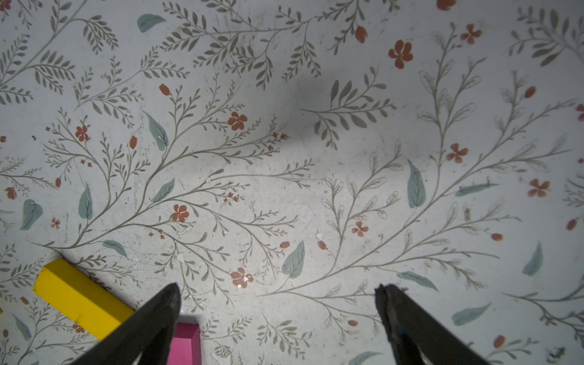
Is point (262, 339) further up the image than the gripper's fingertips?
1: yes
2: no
2: no
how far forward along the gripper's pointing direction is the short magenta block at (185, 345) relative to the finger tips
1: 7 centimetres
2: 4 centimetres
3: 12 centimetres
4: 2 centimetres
2: 4 centimetres
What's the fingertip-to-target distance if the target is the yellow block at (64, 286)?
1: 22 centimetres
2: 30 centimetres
1: 22 centimetres
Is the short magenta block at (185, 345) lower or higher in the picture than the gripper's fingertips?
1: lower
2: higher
1: lower
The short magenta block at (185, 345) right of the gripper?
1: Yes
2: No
2: No
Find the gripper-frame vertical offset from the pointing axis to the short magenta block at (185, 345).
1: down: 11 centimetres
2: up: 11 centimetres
1: down: 11 centimetres
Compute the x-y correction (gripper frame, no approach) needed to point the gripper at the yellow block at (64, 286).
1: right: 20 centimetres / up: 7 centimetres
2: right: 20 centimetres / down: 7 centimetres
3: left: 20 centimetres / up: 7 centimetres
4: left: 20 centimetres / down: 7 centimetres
4: left: 20 centimetres / down: 7 centimetres
